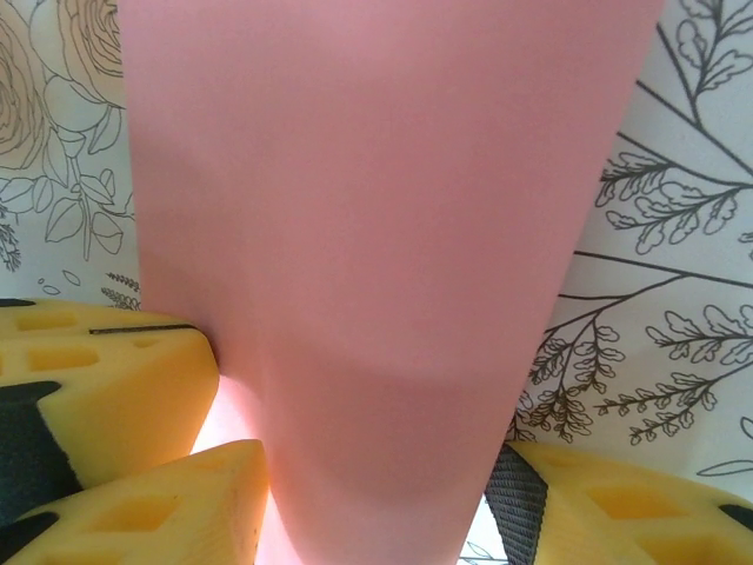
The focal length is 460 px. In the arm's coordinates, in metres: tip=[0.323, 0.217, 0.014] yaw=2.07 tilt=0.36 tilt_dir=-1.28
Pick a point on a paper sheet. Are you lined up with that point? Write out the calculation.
Paper sheet: at (641, 371)
Where the gripper would land: (385, 457)
Offset right in the image ≈ 0.043 m
Offset up in the image ≈ 0.026 m
Image right, in the arm's axes = (cos(yaw), sin(yaw)) = (cos(2.07), sin(2.07)) = (-0.479, 0.878)
Image up, in the arm's axes = (-sin(yaw), cos(yaw)) = (-0.878, -0.479)
Move = offset right * image right + offset up * image up = 0.043 * (-0.479, 0.878) + 0.026 * (-0.878, -0.479) = (-0.043, 0.025) m
Target = tip + move = (0.323, 0.217) + (-0.043, 0.025) = (0.280, 0.242) m
Distance to move = sqrt((-0.043)^2 + 0.025^2) = 0.050 m
Lined up (within 0.02 m)? 0.050 >= 0.02, so no
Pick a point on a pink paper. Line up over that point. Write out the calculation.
Pink paper: at (365, 175)
Where the gripper would land: (385, 457)
Offset right in the image ≈ -0.003 m
Offset up in the image ≈ 0.057 m
Image right, in the arm's axes = (cos(yaw), sin(yaw)) = (cos(2.07), sin(2.07)) = (-0.479, 0.878)
Image up, in the arm's axes = (-sin(yaw), cos(yaw)) = (-0.878, -0.479)
Move = offset right * image right + offset up * image up = -0.003 * (-0.479, 0.878) + 0.057 * (-0.878, -0.479) = (-0.049, -0.030) m
Target = tip + move = (0.323, 0.217) + (-0.049, -0.030) = (0.274, 0.187) m
Distance to move = sqrt((-0.049)^2 + (-0.030)^2) = 0.057 m
Already lined up (within 0.02 m)? 0.057 >= 0.02, so no
